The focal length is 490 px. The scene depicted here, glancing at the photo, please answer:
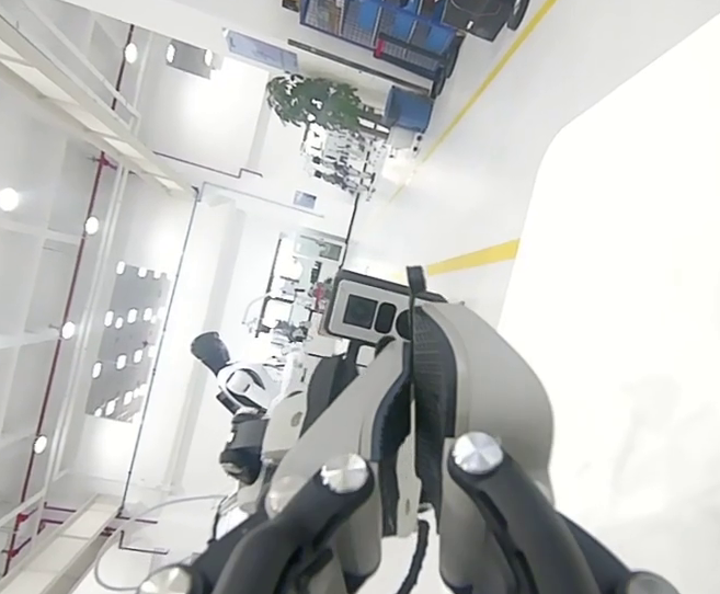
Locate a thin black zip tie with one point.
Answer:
(415, 277)

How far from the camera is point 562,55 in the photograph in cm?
234.2

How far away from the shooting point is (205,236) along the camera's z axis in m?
7.36

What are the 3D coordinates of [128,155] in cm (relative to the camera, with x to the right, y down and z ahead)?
(-304.8, -186.0, 712.4)

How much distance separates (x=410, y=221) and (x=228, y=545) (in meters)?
4.81

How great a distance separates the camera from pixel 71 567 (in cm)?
622.5

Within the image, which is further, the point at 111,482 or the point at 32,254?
the point at 111,482

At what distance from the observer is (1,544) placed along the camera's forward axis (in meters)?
6.11

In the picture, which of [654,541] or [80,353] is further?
[80,353]

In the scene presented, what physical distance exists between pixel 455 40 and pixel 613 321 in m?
4.78

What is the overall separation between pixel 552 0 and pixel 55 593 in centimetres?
772.5

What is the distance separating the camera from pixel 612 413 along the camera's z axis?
343 mm

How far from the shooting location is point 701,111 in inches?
13.92

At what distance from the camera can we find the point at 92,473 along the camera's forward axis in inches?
274.77

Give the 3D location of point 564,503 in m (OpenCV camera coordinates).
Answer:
(0.166, 0.167, 0.362)

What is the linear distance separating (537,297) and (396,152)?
18.361 ft

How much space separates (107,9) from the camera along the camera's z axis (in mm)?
4937

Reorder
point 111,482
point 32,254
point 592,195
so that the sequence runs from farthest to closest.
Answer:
point 111,482, point 32,254, point 592,195
